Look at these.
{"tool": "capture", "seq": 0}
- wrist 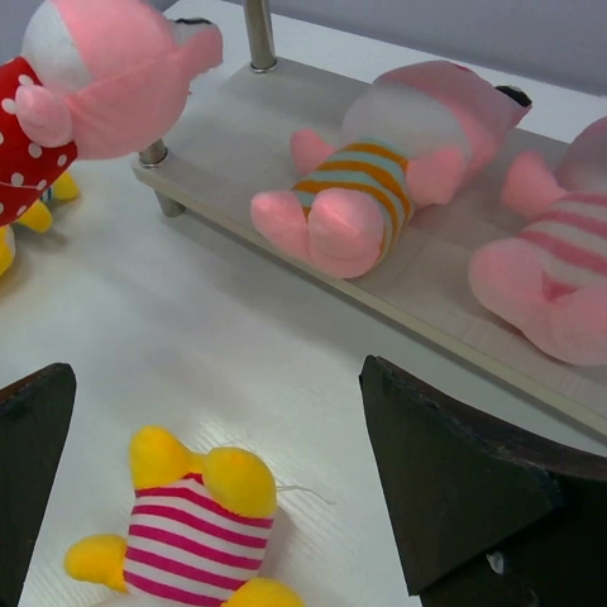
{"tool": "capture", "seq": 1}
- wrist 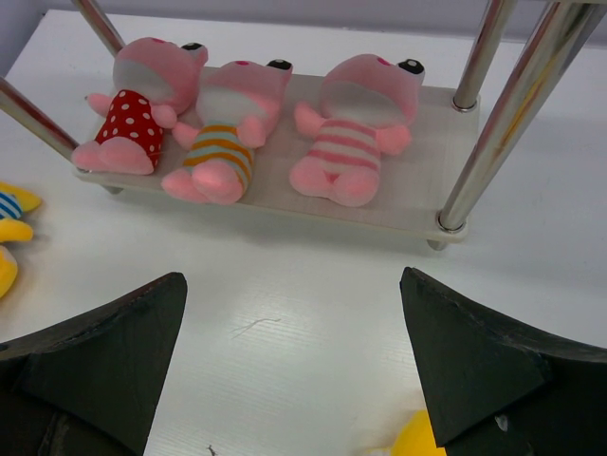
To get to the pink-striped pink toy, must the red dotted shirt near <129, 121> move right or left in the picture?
right

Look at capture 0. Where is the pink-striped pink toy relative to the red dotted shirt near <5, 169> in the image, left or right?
right

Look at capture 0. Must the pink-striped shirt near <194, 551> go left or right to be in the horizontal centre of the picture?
right

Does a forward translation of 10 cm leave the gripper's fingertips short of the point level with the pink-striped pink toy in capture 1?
Yes

